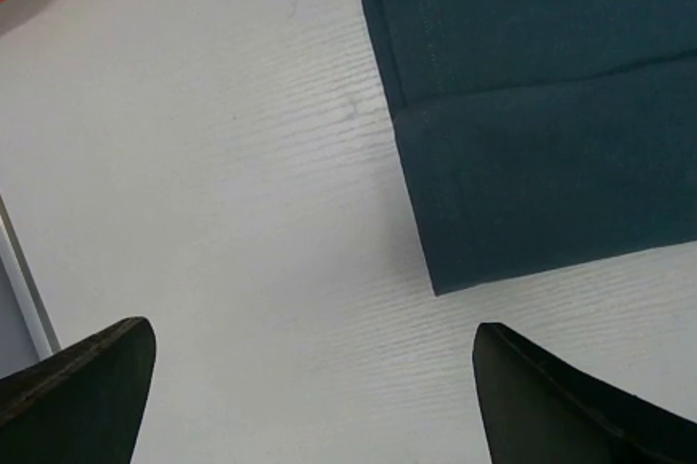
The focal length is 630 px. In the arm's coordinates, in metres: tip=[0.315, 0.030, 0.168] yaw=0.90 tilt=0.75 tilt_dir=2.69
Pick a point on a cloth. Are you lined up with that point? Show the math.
Cloth: at (615, 50)
Where the gripper would land if it went straight down: (390, 247)
Offset right in the picture ≈ 0.093 m
Offset up in the picture ≈ 0.087 m
Picture right, in the arm's axes = (cos(yaw), sin(yaw)) = (cos(0.90), sin(0.90)) = (0.622, 0.783)
Picture up, in the arm's axes = (-sin(yaw), cos(yaw)) = (-0.783, 0.622)
Move = offset right * picture right + offset up * picture up = 0.093 * (0.622, 0.783) + 0.087 * (-0.783, 0.622) = (-0.010, 0.127) m
New position = tip + move = (0.315, 0.030) + (-0.010, 0.127) = (0.305, 0.157) m
Distance to move = sqrt((-0.010)^2 + 0.127^2) = 0.127 m
Lined up (within 0.02 m)? 0.127 >= 0.02, so no
